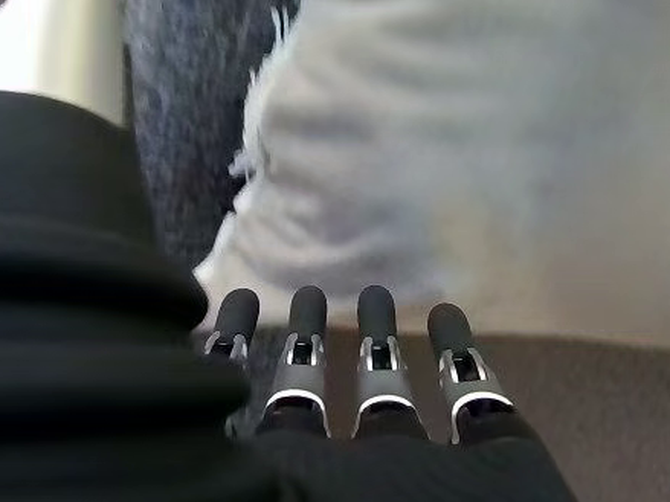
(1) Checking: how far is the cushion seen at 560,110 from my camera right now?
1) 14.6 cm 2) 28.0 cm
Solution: 1
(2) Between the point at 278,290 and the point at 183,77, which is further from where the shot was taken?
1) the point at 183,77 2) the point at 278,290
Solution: 1
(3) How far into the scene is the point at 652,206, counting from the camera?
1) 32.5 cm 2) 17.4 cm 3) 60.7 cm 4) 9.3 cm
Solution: 2
